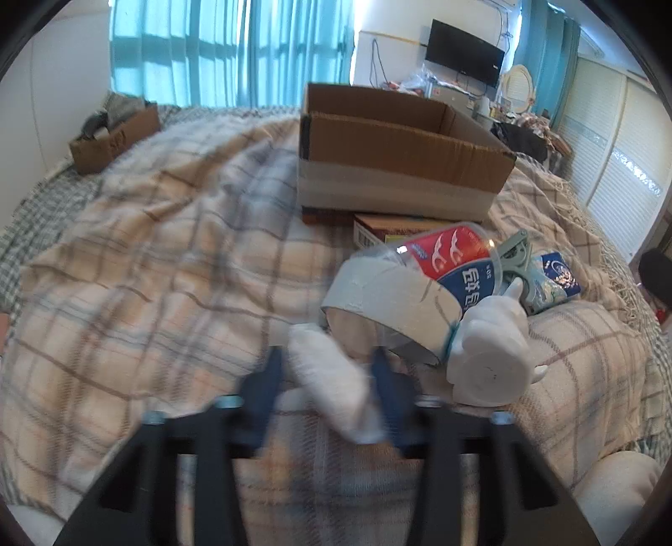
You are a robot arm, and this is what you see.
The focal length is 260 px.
<question>From the surface at x=158, y=148, how far is the surface at x=242, y=241? (in millimetres)</question>
<answer>They're about 279 mm apart.</answer>
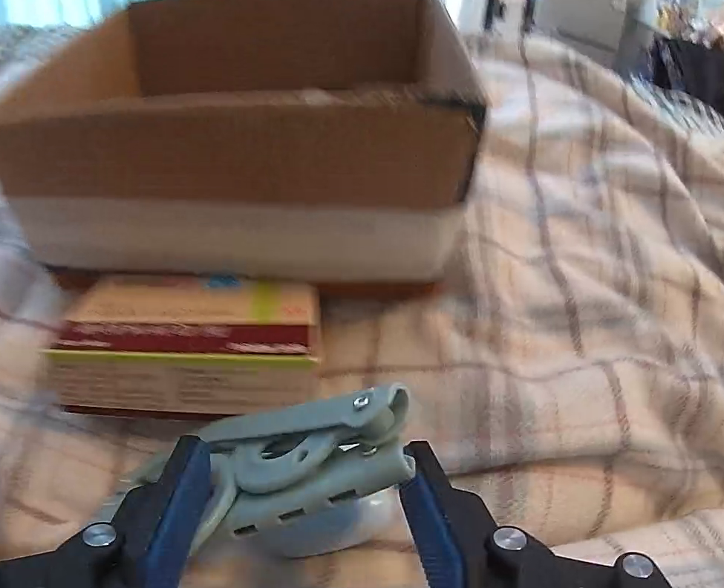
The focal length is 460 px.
<question>From the surface at x=93, y=140, how far is the surface at x=521, y=399? (in millimetres)</question>
<answer>They're about 186 mm apart.</answer>
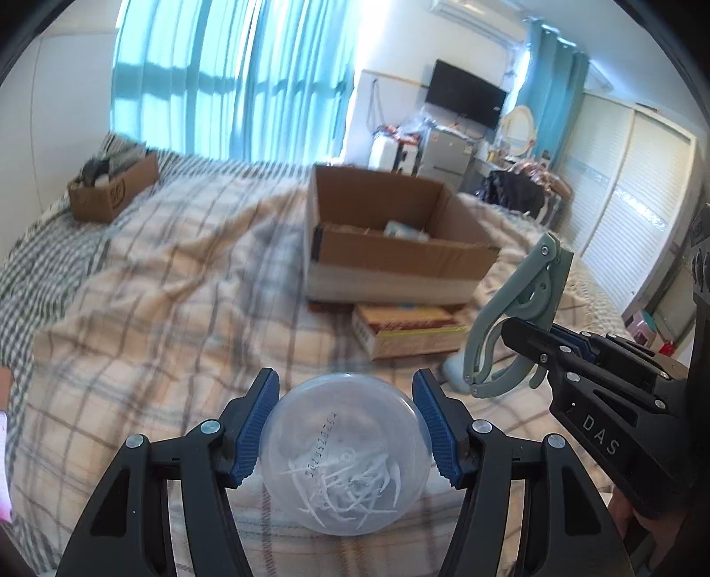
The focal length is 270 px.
<question>From the surface at x=396, y=414, how far is the surface at x=318, y=93? (in millimetres)</question>
<answer>They're about 2423 mm apart.</answer>
